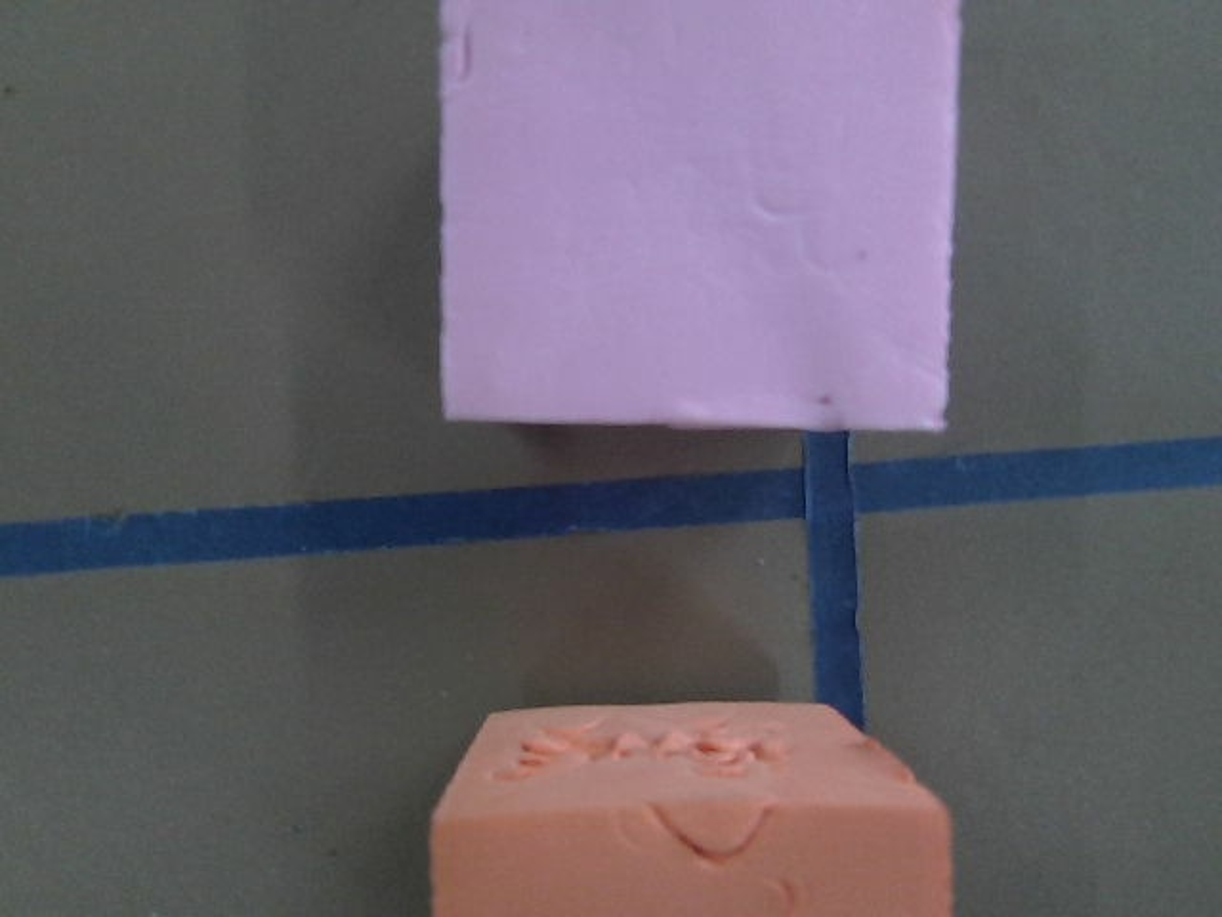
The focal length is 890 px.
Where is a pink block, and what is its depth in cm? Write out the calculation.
Position in the image: (699, 209)
Edges: (445, 213), (951, 213)
Span in the image = 951 − 445 = 506 px
Real span ≈ 6.1 cm
Distance = focal length × real span / span in the image = 890 × 6.1 / 506 = 10.7 cm
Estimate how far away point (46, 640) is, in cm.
16.1
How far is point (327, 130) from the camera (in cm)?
15.9
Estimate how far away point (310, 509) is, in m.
0.163
